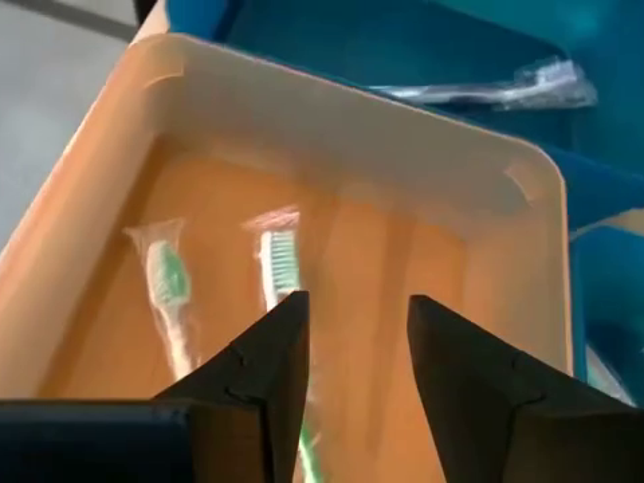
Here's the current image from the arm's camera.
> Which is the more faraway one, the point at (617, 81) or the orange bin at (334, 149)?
The point at (617, 81)
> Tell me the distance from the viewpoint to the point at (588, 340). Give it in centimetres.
22 centimetres
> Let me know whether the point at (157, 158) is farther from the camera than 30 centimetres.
No
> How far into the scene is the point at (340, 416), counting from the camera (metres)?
0.19 metres
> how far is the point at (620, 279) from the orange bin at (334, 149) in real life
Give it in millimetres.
148 millimetres
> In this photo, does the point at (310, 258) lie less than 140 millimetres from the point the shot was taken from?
No
